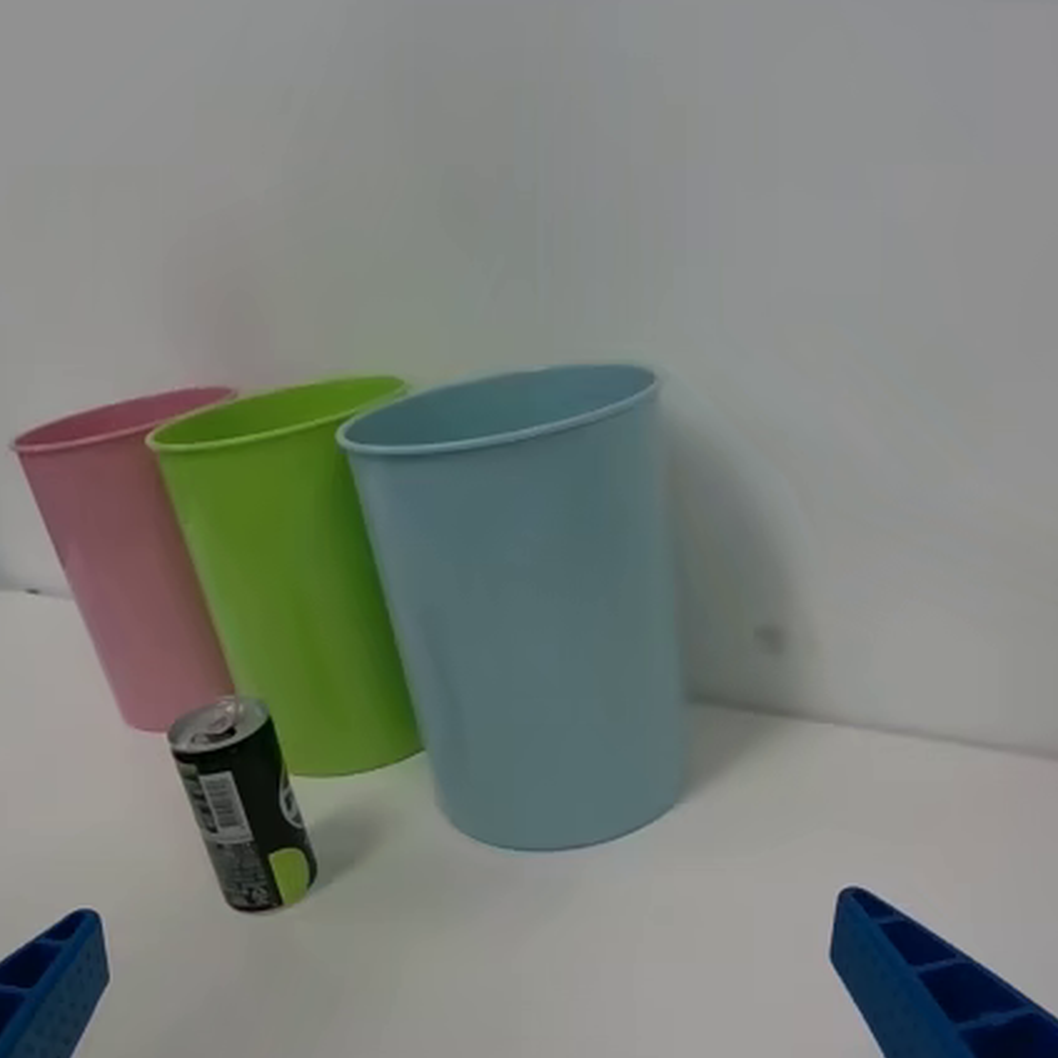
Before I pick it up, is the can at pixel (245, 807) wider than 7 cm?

no

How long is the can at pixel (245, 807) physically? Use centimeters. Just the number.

11.2

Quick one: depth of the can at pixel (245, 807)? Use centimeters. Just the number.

48.6

